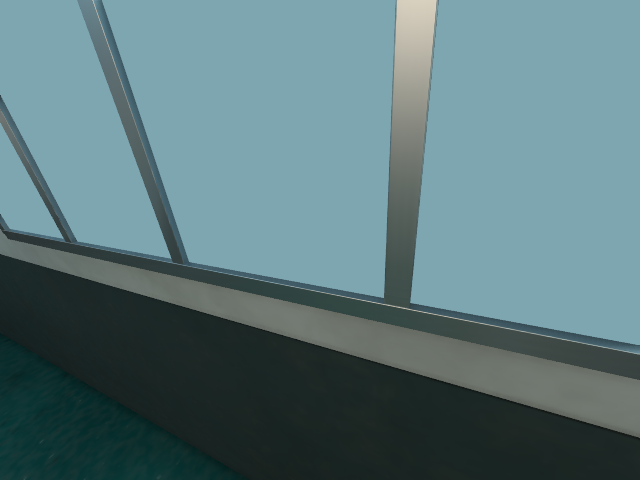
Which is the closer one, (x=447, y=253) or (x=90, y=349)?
(x=447, y=253)

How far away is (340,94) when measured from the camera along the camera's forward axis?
31.1cm

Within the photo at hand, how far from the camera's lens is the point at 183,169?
1.544 ft

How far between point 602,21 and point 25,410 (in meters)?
2.636

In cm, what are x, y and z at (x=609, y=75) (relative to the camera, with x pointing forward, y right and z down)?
(21.9, 26.0, -14.8)

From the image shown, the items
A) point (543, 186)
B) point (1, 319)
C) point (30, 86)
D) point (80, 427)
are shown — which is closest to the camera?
point (543, 186)

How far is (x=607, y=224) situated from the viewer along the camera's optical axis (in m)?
0.261

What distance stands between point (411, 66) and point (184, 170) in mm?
419

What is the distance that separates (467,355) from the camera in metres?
0.405

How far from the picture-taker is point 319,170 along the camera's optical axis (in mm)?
363

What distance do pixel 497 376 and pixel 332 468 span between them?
632 mm

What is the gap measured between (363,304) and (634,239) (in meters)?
0.320

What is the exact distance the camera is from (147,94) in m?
0.432

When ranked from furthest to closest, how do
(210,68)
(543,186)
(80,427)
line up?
(80,427)
(210,68)
(543,186)

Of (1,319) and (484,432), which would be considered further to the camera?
(1,319)

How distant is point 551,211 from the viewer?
0.902ft

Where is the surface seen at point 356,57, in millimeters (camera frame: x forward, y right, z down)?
(288, 43, -215)

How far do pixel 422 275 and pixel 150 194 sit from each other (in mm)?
555

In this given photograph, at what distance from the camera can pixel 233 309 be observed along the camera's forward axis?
2.015 feet

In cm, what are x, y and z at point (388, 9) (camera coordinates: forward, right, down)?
(26.0, 7.3, -24.5)

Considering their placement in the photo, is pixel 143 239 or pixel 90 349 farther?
pixel 90 349

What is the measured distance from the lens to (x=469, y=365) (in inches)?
16.19

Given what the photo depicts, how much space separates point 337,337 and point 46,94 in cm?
83.0
